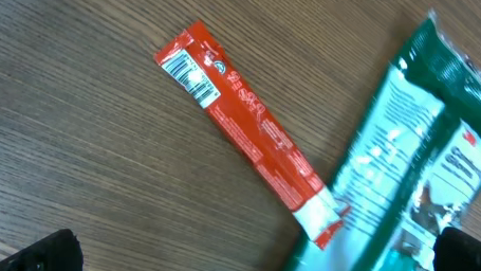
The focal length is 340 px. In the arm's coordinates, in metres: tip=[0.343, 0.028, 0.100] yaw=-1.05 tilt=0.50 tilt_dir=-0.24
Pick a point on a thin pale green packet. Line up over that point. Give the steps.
Thin pale green packet: pixel (418, 166)
Where the gripper would land: (188, 165)
Gap right in the image: about 0.169 m
Gap up in the image: about -0.011 m
Image right, in the arm's axes = (cos(yaw), sin(yaw)) = (cos(-1.05), sin(-1.05)) = (0.498, -0.867)
Image up, in the arm's axes = (-sin(yaw), cos(yaw)) = (0.867, 0.498)
Move = gap right * image right + gap up * image up = 0.169 * (0.498, -0.867) + (-0.011) * (0.867, 0.498) = (0.075, -0.152) m
Target = tip + move = (0.343, 0.028) + (0.075, -0.152) = (0.418, -0.124) m
Length of the move = sqrt(0.075^2 + (-0.152)^2) = 0.169 m
Already lined up (within 0.02 m)? 0.169 >= 0.02, so no
